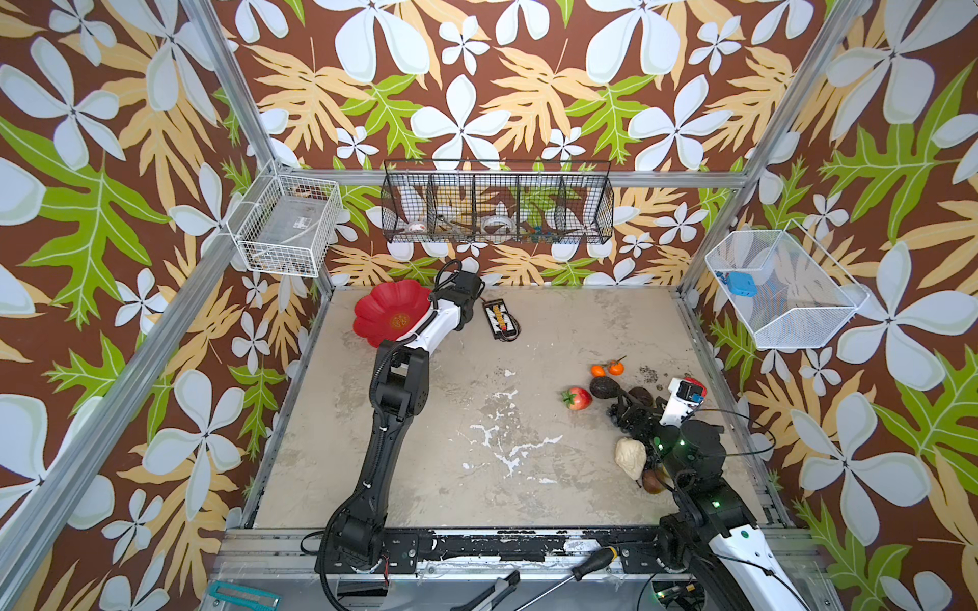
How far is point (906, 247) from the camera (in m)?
0.591
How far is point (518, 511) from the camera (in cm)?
81.1
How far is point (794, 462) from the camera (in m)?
0.822
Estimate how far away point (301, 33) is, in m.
0.724
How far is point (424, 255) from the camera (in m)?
1.163
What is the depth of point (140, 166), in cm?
58.3
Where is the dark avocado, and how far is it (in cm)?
(603, 387), 94.3 cm
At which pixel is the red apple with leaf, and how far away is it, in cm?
(576, 398), 93.0 cm
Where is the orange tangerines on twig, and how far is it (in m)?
(616, 367), 1.012 m
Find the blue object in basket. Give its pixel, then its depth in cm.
(741, 283), 87.2 cm
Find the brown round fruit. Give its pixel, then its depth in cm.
(653, 483), 80.4 cm
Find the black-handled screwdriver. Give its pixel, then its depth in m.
(594, 563), 0.730 m
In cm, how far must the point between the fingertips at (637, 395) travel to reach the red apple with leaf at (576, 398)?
16.9
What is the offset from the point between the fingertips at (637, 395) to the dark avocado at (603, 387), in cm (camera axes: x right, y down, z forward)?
-2.7, 0.8, 14.6
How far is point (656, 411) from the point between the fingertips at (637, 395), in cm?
9.4
